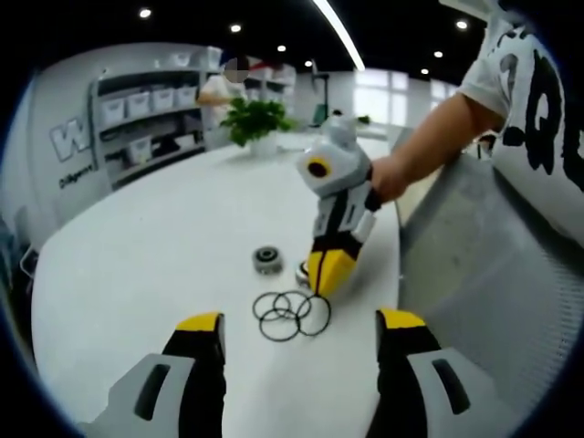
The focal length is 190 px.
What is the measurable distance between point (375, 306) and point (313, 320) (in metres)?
0.077

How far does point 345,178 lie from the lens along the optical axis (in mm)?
212

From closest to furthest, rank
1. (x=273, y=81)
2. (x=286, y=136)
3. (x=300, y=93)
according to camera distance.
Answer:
(x=286, y=136) < (x=273, y=81) < (x=300, y=93)

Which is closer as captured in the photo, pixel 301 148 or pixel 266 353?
pixel 266 353

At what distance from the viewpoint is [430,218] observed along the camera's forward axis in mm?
287

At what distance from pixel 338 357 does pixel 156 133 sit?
283.6cm

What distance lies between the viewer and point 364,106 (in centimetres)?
377.8

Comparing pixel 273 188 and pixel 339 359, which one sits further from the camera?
pixel 273 188

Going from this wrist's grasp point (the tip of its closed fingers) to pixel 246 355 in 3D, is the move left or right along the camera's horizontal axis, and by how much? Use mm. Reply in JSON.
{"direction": "left", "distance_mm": 53}

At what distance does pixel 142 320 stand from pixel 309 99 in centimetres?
502.7

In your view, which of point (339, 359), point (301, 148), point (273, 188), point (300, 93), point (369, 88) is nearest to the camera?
point (339, 359)

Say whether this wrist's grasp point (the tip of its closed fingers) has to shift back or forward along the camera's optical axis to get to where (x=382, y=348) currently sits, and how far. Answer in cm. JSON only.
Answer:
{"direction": "back", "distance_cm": 3.9}

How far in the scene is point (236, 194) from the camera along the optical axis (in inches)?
19.47

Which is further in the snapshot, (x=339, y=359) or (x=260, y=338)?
(x=260, y=338)

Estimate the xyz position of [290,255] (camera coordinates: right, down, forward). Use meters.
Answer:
(-0.010, 0.047, 0.287)

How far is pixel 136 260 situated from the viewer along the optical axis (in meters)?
0.263

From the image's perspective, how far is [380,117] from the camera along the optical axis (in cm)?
376.4

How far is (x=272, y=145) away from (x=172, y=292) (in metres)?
0.807

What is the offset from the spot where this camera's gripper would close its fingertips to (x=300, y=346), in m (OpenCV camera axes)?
(0.000, 0.063, 0.052)

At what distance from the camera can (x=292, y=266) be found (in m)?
0.268

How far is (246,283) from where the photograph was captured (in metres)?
0.240

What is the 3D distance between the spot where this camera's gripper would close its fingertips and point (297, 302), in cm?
10.6

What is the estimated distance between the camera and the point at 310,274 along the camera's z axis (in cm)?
20.0

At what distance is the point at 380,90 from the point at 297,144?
4055 mm

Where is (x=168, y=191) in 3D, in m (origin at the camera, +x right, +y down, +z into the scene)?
(-0.449, -0.116, 0.563)

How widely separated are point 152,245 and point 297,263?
284mm

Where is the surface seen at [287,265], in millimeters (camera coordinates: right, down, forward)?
(-13, 58, 270)
